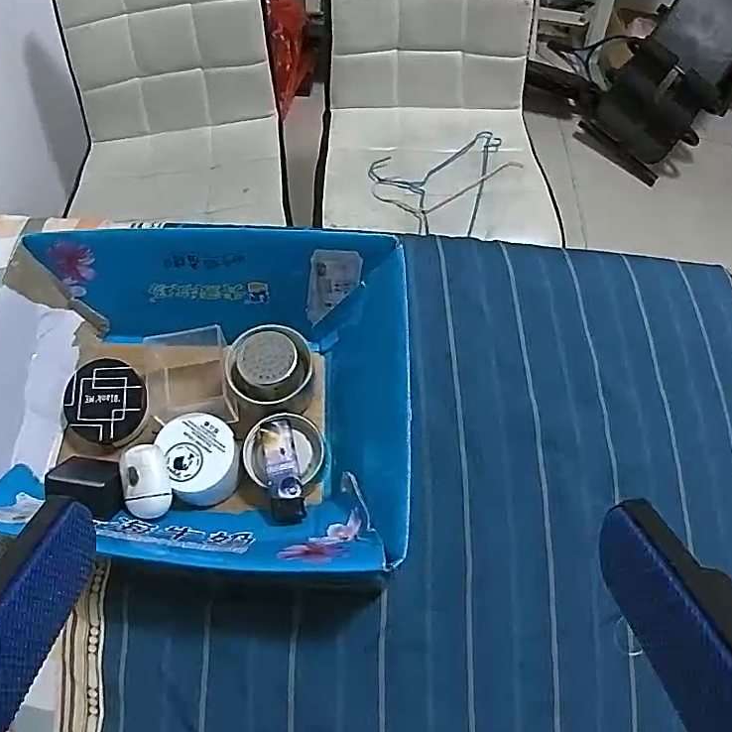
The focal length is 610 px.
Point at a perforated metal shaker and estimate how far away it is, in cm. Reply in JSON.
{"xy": [267, 359], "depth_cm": 47.0}
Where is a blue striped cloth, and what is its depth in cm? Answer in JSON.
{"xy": [549, 448], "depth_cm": 49.6}
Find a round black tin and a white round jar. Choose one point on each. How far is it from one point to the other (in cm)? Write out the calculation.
Round black tin: at (103, 394), depth ≈ 48.5 cm
White round jar: at (199, 443), depth ≈ 45.7 cm
Difference in the image plane ≈ 9.7 cm
Depth difference = 48.5 − 45.7 = 2.8 cm
Distance = √(difference in the image plane² + depth difference²) = √(9.7² + 2.8²) = 10.1 cm
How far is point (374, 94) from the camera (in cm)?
115.3
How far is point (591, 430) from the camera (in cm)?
50.4
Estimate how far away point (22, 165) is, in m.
1.150
